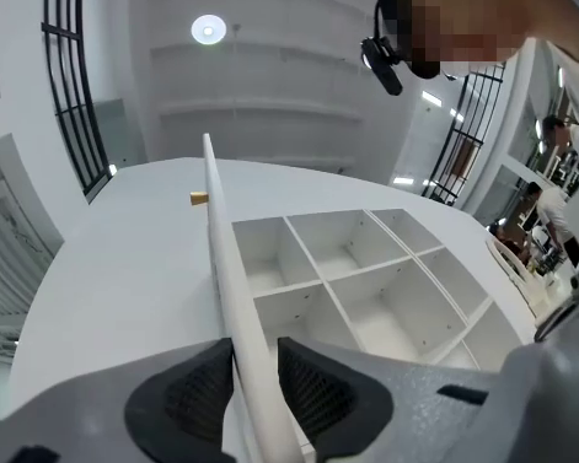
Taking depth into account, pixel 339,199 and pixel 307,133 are 4.3 metres apart.
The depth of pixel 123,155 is 3.4 metres.
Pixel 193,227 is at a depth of 1.0 metres.
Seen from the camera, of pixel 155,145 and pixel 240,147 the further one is pixel 240,147.
